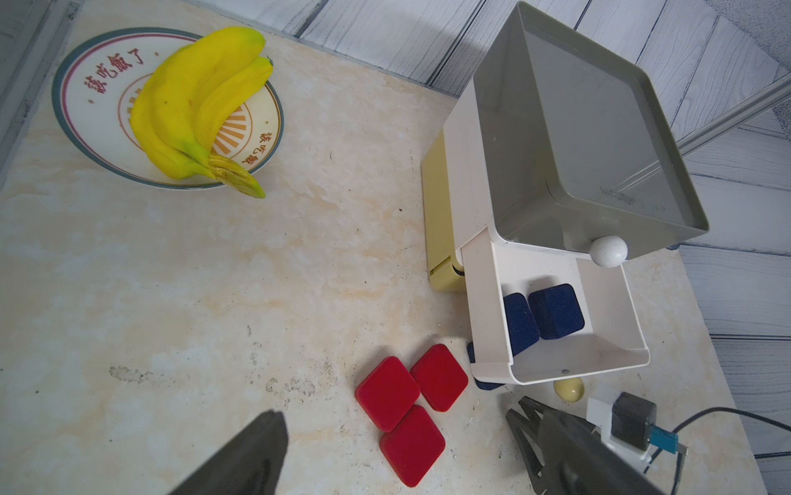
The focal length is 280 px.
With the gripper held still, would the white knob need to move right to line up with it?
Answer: No
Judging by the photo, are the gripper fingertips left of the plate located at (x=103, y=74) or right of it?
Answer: Right
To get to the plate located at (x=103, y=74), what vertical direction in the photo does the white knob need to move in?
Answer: Up
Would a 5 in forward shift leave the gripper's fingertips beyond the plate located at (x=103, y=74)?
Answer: No
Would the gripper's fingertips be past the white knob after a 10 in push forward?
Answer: Yes
